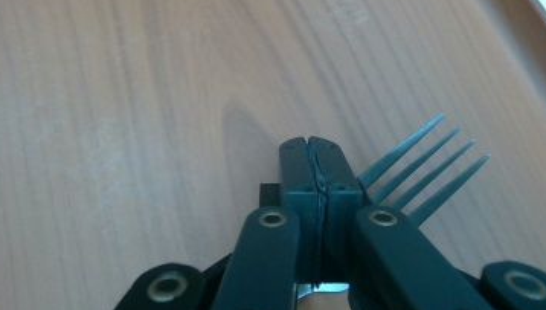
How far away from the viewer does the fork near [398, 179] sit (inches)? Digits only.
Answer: 4.4
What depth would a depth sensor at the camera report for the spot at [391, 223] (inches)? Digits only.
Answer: 2.7
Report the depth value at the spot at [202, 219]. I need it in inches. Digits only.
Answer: 4.4
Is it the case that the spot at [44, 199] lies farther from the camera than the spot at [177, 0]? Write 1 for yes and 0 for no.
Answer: 0
